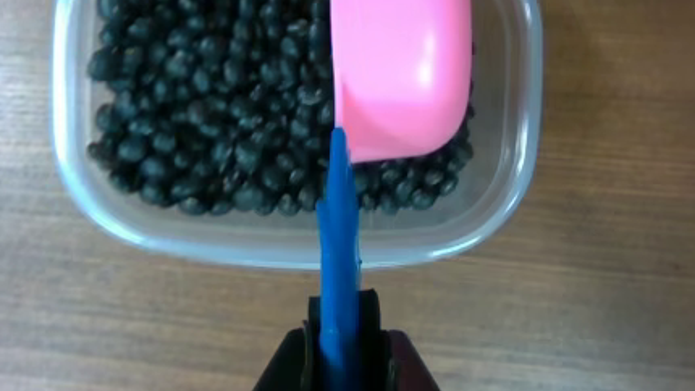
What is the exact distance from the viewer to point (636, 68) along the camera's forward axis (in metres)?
0.247

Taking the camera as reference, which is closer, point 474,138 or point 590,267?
point 474,138

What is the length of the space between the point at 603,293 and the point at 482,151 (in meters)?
0.114

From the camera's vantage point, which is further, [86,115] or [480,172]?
[480,172]

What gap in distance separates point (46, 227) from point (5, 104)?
0.059m

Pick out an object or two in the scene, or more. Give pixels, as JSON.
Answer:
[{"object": "pink scoop", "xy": [401, 28]}]

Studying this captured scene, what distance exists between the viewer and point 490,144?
19.7 centimetres

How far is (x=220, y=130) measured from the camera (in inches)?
7.49

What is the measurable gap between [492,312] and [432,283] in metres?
0.033

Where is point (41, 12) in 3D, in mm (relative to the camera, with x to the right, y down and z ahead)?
(-139, -83, 232)

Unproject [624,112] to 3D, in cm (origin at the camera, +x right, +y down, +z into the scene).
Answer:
(13.4, -4.0, 24.9)

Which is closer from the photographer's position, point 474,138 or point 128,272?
point 474,138

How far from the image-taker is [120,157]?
0.178 metres

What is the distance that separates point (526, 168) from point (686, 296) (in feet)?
0.489

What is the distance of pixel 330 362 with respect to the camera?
0.081 metres

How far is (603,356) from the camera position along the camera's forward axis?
26.2 centimetres

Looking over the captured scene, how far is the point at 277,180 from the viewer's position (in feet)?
0.646

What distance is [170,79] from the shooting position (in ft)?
0.595
